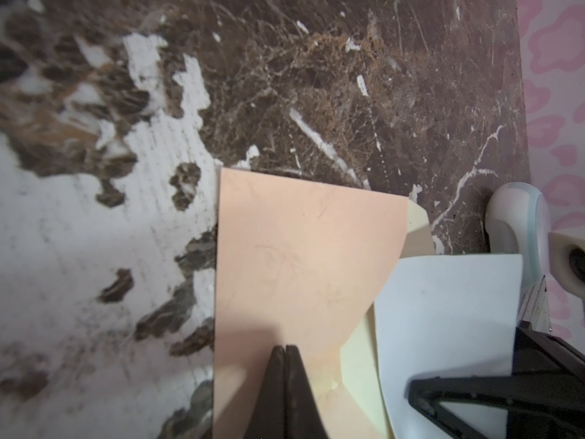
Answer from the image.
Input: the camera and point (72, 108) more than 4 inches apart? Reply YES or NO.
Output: NO
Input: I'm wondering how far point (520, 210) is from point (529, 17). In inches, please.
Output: 16.5 inches
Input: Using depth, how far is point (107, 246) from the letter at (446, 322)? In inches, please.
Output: 6.5 inches
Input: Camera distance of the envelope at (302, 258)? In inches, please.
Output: 4.1 inches
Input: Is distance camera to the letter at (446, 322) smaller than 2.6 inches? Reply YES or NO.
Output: NO
